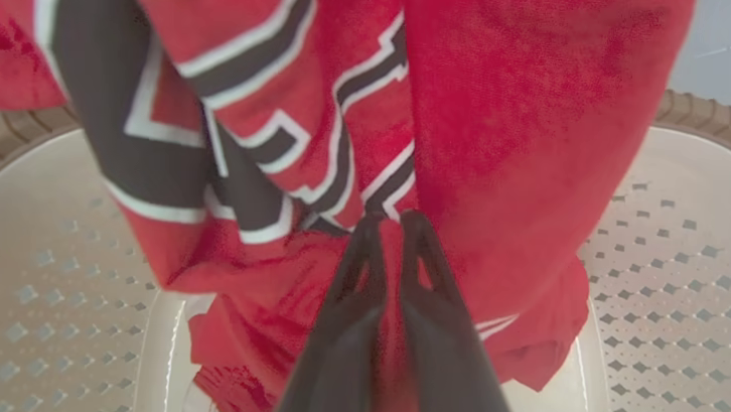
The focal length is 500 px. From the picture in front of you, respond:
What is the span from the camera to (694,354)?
215 mm

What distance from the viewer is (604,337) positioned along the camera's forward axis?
0.898 ft

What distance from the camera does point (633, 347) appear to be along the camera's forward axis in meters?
0.252

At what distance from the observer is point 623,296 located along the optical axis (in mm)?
252

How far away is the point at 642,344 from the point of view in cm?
24.6

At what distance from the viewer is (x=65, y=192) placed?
0.604 ft

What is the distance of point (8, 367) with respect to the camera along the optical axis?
18.3cm

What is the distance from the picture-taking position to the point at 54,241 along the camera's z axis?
0.190 m
